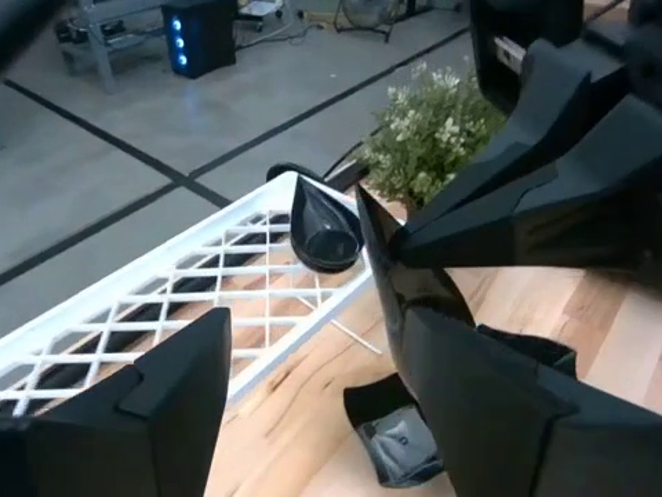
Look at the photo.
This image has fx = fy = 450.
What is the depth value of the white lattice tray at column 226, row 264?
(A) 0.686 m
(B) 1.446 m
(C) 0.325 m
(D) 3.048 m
C
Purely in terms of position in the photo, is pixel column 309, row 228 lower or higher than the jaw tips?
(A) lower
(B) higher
B
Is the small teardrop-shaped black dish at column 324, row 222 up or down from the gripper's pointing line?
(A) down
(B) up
A
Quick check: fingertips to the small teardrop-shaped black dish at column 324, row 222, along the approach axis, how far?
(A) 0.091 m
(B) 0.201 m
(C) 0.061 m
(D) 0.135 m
B
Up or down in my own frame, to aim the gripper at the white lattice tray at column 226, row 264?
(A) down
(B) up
A
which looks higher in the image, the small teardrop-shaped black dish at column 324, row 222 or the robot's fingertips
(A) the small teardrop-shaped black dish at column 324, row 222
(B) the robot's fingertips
A
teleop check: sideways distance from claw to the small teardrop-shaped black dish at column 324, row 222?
right: 0.020 m
